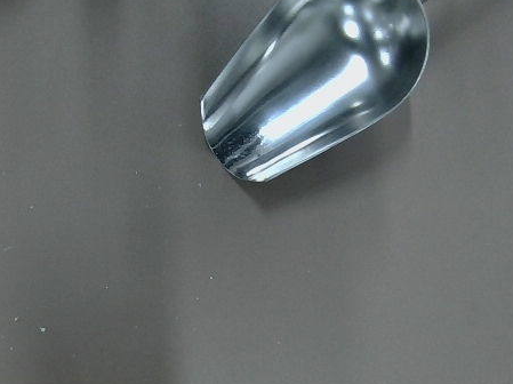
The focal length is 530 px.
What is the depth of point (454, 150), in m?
0.349
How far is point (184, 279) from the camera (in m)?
0.354
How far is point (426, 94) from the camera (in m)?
0.352
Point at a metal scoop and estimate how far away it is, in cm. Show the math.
Position in the image: (336, 55)
Edges: (264, 19), (378, 119)
Apparent span = √((378 − 264)² + (119 − 19)²) = 152 px
True span ≈ 9.4 cm
Distance from the camera = focal length × true span / apparent span = 530 × 9.4 / 152 = 32.8 cm
